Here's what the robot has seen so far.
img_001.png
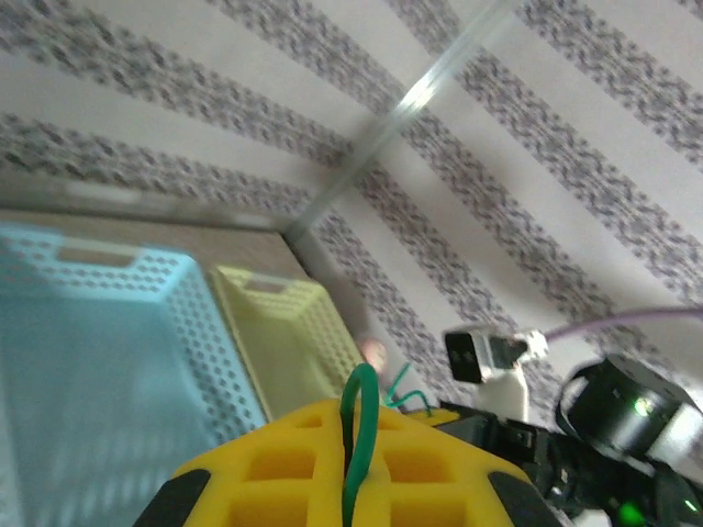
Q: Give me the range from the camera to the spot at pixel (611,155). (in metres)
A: About 0.646 m.
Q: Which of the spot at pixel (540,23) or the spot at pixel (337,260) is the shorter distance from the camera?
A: The spot at pixel (540,23).
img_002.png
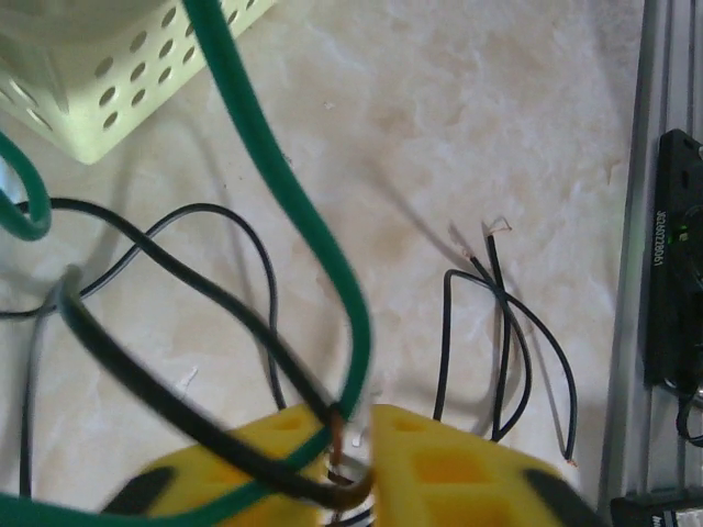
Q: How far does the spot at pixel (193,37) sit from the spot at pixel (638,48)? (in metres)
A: About 0.361 m.
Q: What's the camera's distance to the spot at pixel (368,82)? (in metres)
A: About 0.236 m.
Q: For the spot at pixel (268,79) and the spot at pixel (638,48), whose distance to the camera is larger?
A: The spot at pixel (638,48).
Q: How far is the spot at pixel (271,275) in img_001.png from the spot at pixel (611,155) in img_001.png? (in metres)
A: About 0.537 m.
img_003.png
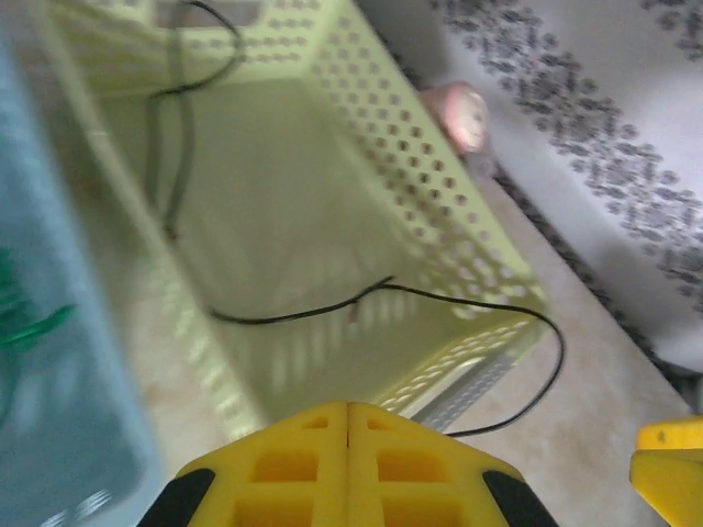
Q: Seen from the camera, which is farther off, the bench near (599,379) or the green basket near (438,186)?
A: The bench.
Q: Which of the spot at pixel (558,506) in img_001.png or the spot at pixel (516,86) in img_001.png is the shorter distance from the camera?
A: The spot at pixel (558,506) in img_001.png.
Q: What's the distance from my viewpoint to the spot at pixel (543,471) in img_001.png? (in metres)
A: About 0.283 m.
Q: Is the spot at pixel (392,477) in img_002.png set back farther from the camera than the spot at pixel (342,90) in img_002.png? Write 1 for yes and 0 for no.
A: 0
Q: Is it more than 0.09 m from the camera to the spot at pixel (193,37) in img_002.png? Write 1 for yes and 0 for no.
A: 1
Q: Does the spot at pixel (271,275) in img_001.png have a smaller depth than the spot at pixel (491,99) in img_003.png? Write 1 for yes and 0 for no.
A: 0
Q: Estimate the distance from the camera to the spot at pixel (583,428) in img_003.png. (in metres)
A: About 0.366 m.
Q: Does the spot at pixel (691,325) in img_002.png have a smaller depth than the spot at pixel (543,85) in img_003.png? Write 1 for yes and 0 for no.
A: 1
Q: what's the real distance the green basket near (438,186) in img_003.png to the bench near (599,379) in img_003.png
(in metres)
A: About 0.253 m.
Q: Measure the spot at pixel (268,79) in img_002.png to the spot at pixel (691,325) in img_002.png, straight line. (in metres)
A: About 0.290 m.
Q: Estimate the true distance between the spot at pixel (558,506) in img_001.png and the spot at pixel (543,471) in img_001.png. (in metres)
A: About 0.053 m.
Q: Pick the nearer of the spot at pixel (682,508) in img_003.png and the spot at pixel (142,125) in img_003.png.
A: The spot at pixel (682,508) in img_003.png.
